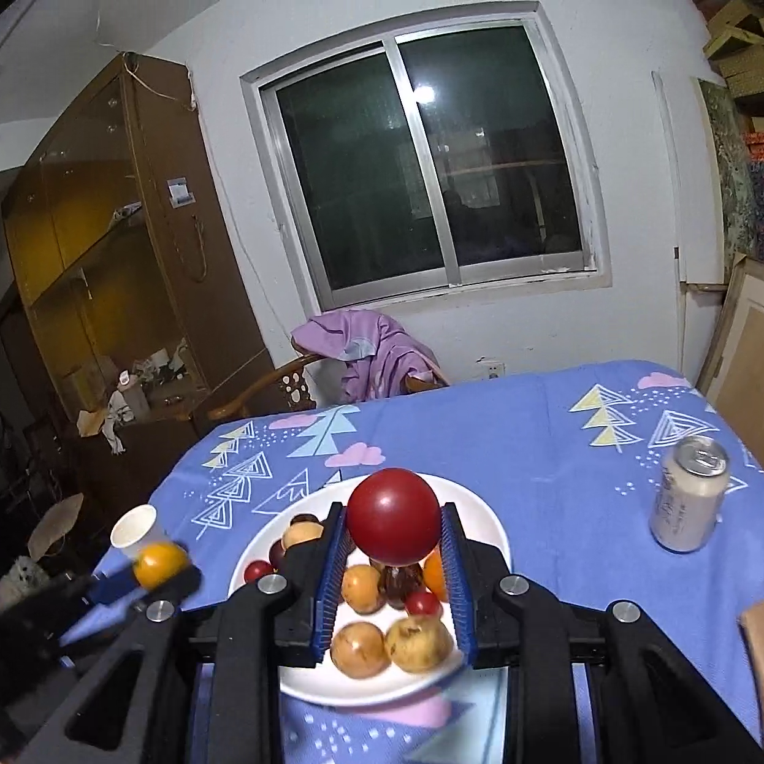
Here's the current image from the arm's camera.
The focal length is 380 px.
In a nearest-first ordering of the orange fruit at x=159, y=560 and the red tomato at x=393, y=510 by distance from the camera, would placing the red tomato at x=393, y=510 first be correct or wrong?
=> correct
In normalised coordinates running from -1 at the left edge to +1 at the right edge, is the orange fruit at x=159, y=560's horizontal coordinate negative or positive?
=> negative
